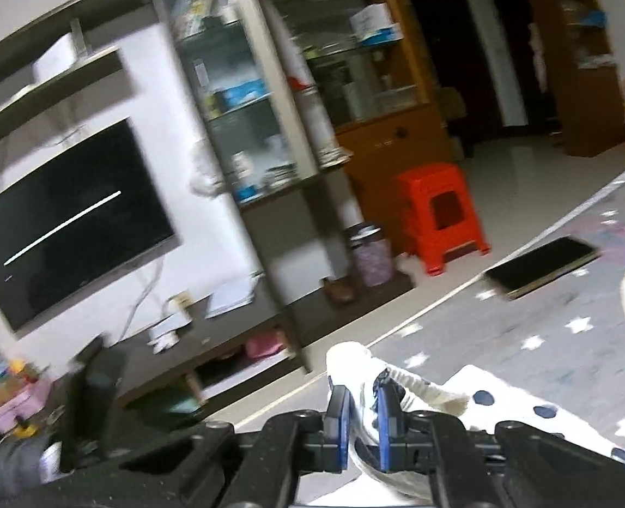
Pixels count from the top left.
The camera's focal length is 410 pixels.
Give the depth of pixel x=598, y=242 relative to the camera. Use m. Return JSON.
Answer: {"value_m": 0.48}
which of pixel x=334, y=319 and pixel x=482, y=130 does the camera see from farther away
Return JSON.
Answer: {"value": "pixel x=482, y=130"}
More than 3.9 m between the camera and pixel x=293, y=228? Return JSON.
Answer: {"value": false}
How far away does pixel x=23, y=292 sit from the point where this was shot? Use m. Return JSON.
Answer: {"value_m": 1.60}
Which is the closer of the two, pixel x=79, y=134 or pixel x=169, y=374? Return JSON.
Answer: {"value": "pixel x=169, y=374"}
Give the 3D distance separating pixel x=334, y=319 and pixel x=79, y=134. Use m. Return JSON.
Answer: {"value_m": 1.53}
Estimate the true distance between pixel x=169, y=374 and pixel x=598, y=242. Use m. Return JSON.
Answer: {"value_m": 1.42}
